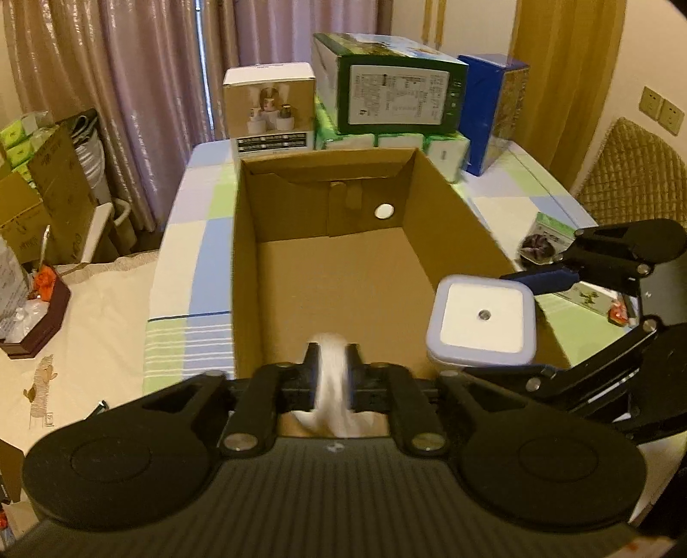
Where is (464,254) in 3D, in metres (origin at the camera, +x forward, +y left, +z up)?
(0.301, -0.129, 0.018)

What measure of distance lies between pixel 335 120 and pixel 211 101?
3.624 ft

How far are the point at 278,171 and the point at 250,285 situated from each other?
0.138 m

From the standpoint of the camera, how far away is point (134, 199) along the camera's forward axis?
1395 millimetres

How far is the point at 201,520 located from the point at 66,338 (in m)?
0.869

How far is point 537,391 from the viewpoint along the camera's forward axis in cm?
11.3

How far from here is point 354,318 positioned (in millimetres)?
351

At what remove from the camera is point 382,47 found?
0.411 meters

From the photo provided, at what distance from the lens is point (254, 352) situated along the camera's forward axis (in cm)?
25.7

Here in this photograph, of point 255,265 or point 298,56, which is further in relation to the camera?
point 298,56

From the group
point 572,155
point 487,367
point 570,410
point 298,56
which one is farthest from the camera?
point 298,56

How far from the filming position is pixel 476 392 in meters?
0.082

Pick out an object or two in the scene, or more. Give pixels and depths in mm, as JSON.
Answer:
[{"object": "stacked boxes", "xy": [386, 86], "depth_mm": 399}, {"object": "green-and-white packet", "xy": [554, 234], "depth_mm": 395}, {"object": "checked tablecloth", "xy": [188, 240], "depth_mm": 428}, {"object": "cardboard box", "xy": [326, 274], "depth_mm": 391}]

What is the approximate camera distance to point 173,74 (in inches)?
42.57

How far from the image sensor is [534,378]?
0.394ft

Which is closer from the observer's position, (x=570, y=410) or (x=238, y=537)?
(x=238, y=537)

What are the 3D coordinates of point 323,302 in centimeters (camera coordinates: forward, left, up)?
(36.4, 1.3, -3.5)

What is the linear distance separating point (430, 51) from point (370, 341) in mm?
467
